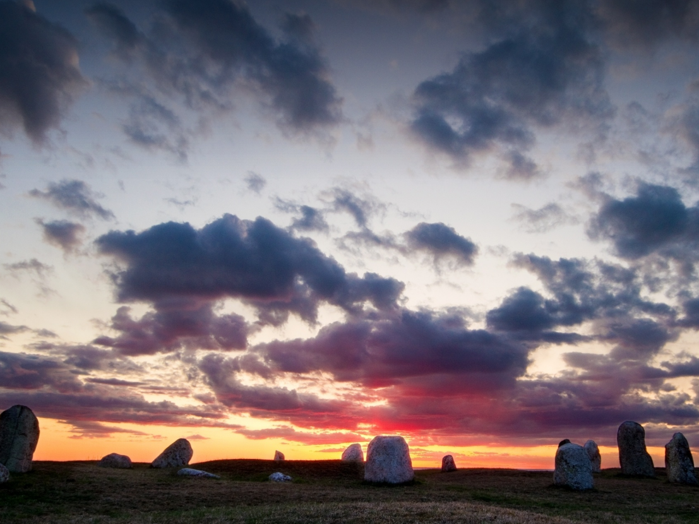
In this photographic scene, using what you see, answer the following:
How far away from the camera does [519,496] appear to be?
87.9 feet

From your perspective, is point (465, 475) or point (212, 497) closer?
point (212, 497)

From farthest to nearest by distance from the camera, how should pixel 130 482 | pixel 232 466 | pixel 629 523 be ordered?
1. pixel 232 466
2. pixel 130 482
3. pixel 629 523

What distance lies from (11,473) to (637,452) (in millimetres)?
43287

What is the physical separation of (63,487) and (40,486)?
36.4 inches

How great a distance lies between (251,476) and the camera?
114 feet

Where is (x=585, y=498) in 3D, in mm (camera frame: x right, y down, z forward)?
(12874, 12902, 27129)

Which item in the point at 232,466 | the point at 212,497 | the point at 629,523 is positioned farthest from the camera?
the point at 232,466

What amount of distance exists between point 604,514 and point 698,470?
113 ft

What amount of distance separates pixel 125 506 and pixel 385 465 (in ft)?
53.5

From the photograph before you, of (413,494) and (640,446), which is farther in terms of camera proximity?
(640,446)

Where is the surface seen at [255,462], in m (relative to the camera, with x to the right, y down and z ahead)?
(-7.25, 15.64, 40.20)

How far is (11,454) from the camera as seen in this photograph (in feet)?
91.7

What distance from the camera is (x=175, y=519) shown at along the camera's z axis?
1679 cm

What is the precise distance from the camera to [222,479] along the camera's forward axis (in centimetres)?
3247

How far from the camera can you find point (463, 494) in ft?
89.8

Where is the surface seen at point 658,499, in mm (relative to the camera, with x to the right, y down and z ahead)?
(16997, 13073, 27131)

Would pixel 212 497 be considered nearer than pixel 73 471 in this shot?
Yes

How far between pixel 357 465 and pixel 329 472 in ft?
12.2

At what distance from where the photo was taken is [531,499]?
83.8 feet

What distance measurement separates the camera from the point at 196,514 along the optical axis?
18.1 meters

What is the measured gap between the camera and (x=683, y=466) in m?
36.4

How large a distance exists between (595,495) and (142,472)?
28631 millimetres
